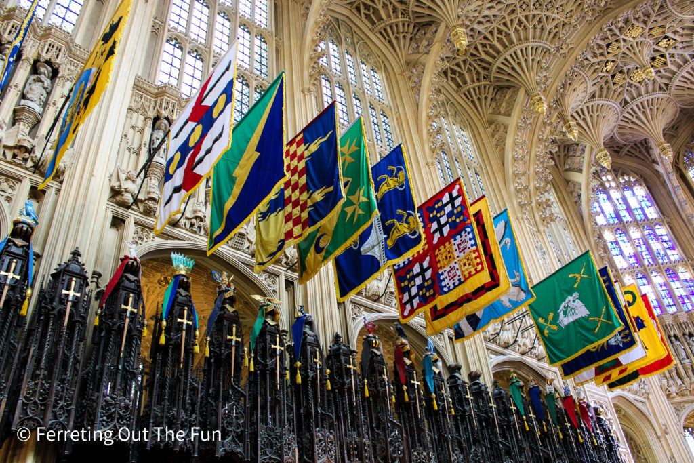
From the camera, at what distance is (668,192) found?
31.1m

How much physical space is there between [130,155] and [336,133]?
4248 mm

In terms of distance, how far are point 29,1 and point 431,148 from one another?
1265cm

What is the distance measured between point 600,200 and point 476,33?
14179 millimetres

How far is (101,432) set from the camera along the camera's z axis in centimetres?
590

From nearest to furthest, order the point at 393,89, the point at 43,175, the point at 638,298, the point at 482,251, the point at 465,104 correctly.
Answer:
1. the point at 43,175
2. the point at 482,251
3. the point at 638,298
4. the point at 393,89
5. the point at 465,104

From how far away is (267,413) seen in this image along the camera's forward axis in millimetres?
7547

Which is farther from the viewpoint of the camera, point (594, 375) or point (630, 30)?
point (630, 30)

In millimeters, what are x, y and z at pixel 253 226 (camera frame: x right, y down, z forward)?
(-1954, -99, 10938)

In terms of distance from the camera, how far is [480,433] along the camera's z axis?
10695mm

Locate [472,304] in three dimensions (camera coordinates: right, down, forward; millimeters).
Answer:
(2311, 1353, 9711)

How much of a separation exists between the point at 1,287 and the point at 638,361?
14.2 metres

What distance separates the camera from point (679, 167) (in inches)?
1252

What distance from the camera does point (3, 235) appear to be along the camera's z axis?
298 inches

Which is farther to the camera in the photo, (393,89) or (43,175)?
(393,89)

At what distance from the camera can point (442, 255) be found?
33.0 ft

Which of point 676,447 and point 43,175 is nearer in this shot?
point 43,175

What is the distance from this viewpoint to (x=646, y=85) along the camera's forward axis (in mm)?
27734

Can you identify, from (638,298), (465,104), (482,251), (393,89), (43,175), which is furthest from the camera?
(465,104)

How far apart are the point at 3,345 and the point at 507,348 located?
12966 mm

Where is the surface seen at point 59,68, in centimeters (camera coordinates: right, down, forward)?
(-553, -314, 1010)

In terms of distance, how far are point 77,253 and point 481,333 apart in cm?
1077

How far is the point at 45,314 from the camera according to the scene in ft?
20.8
